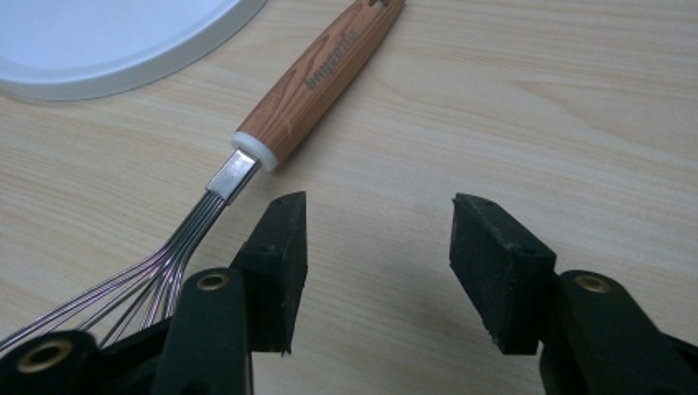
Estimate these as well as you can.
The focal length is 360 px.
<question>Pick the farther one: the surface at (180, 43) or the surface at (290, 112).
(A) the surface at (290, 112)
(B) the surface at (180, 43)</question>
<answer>B</answer>
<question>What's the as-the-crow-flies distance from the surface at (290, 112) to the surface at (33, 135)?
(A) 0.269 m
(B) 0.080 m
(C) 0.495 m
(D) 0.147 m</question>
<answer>D</answer>
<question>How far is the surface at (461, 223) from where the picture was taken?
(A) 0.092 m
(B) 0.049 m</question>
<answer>A</answer>
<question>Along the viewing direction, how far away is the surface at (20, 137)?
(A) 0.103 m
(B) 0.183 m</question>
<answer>B</answer>
